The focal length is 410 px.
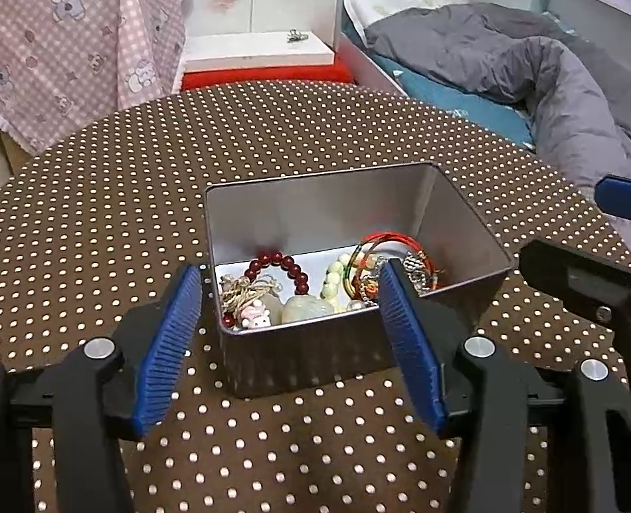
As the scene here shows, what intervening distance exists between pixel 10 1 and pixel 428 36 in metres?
1.278

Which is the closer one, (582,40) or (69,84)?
(69,84)

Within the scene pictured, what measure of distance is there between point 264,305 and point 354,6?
60.44 inches

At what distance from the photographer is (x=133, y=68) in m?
0.763

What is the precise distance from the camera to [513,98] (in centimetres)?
107.2

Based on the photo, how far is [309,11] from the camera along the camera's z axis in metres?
1.471

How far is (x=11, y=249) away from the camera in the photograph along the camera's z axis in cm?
23.7

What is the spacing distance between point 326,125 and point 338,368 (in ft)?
0.862

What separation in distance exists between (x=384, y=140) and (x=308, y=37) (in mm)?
1285

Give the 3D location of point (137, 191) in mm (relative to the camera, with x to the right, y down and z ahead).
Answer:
(-138, -46, 296)

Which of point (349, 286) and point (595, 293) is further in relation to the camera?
point (349, 286)

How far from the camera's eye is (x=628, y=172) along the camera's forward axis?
70.3 cm

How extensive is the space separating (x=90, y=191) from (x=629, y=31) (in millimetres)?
1968

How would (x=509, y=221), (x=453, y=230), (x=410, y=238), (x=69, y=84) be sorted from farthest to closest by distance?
1. (x=69, y=84)
2. (x=509, y=221)
3. (x=410, y=238)
4. (x=453, y=230)

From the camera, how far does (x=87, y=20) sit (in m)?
0.690

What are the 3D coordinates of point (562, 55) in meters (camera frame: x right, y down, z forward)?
(0.647, -0.468, 0.817)

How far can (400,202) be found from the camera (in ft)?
0.842

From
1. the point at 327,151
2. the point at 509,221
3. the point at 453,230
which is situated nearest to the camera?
the point at 453,230

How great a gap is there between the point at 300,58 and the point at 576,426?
145.2 cm

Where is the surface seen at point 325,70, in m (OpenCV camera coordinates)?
(0.040, -0.653, 1.351)

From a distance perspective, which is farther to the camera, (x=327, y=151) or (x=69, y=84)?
(x=69, y=84)

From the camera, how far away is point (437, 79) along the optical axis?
1158 mm

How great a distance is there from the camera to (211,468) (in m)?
0.171
